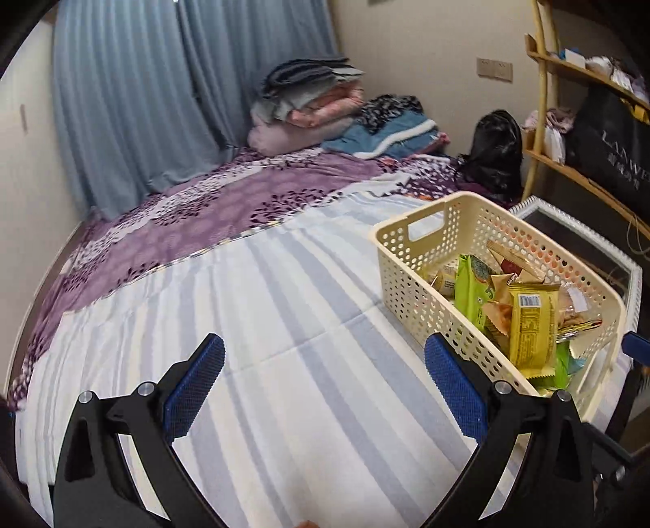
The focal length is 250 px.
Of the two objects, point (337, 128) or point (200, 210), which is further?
point (337, 128)

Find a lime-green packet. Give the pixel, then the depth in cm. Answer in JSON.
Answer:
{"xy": [471, 293], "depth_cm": 22.6}

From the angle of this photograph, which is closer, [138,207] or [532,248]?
[532,248]

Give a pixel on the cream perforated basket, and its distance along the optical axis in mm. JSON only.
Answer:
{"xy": [410, 280], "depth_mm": 219}

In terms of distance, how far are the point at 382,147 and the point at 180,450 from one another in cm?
120.5

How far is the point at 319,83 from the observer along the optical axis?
1011 mm

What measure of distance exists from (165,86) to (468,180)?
1548 millimetres

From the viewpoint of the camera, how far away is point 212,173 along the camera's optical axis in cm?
123.4

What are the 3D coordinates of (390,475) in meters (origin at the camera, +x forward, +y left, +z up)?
(0.159, -0.061, -0.187)

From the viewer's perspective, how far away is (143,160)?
3.481 feet

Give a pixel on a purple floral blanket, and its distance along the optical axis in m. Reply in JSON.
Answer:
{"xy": [228, 211], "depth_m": 0.827}

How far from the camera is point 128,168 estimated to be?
1006 millimetres

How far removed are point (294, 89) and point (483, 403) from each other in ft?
4.372

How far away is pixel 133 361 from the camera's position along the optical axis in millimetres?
299

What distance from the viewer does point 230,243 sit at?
650mm

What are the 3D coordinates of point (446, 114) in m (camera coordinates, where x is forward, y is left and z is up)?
(0.943, -0.602, 0.739)

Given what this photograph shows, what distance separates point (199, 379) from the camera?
82 millimetres

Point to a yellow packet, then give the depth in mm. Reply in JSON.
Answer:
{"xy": [532, 325], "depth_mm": 137}

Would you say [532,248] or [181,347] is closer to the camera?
[532,248]

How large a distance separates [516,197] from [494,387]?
35.40 inches

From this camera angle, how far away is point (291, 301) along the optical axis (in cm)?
35.3
